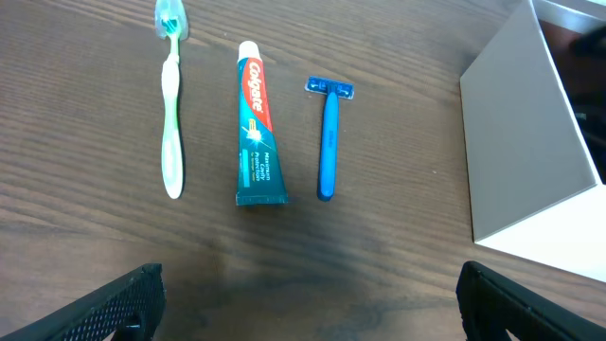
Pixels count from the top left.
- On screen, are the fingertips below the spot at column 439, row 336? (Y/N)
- N.
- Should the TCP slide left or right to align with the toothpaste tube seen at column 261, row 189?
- That's left.
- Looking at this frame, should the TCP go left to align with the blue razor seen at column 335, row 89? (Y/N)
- N.
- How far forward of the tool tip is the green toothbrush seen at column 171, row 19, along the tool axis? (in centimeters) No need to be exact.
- Roughly 22 cm ahead of the tips.
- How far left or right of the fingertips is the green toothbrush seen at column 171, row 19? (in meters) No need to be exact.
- About 0.11 m to the left.
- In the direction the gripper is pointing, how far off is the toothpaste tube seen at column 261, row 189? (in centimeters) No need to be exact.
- It's 11 cm.
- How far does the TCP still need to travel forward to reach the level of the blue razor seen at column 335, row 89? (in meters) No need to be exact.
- The blue razor seen at column 335, row 89: 0.20 m.
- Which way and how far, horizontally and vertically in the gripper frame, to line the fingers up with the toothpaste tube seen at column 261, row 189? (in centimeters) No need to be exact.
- Go 3 cm to the left and 3 cm down.
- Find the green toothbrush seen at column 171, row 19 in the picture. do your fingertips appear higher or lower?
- In the picture, the fingertips appear lower than the green toothbrush seen at column 171, row 19.
